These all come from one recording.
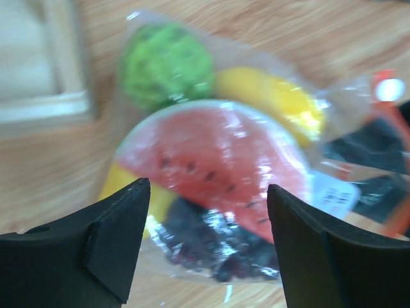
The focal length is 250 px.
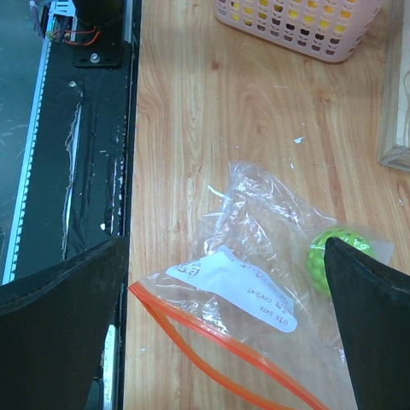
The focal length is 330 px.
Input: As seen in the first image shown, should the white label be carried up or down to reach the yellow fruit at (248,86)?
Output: up
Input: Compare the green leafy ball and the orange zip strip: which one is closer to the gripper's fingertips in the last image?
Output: the orange zip strip
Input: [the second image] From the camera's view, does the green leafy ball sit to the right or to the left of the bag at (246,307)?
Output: right
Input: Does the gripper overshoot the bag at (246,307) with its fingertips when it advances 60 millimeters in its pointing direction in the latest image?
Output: yes
